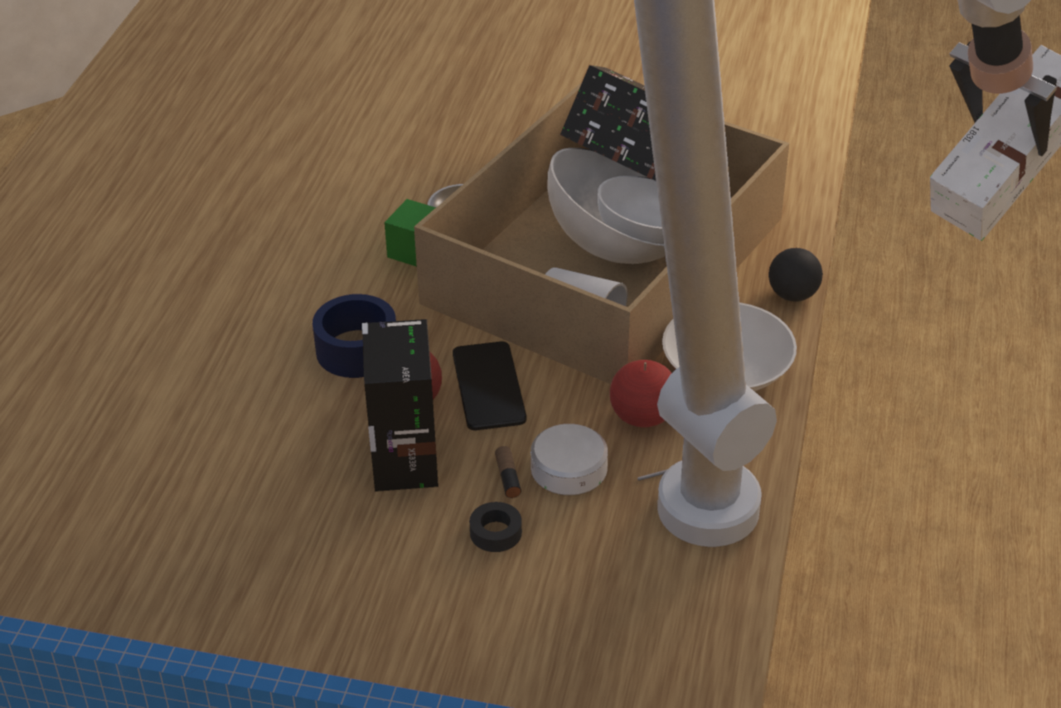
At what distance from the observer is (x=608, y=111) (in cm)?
214.9

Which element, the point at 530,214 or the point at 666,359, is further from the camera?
the point at 530,214

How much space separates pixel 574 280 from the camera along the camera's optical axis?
2039mm

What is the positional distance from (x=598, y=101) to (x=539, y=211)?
18.6 centimetres

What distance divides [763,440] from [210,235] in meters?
0.853

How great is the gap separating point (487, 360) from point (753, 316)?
1.063 ft

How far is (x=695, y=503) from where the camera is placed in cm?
180.6

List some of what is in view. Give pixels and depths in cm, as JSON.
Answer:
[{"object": "box", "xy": [995, 157], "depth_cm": 175.9}]

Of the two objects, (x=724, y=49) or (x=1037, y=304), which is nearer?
(x=724, y=49)

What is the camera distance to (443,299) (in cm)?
209.4

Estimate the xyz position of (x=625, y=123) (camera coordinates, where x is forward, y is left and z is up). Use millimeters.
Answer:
(2142, -119, 290)

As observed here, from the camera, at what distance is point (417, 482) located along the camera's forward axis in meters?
1.876

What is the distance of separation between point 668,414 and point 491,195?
52.9 centimetres

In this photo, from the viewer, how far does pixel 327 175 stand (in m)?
2.336

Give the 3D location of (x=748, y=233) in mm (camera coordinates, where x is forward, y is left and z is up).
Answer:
(2164, -277, 153)

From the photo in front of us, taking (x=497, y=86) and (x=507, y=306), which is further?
(x=497, y=86)

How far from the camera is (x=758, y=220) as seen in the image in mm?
2178

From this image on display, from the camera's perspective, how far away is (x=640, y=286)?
7.029 feet
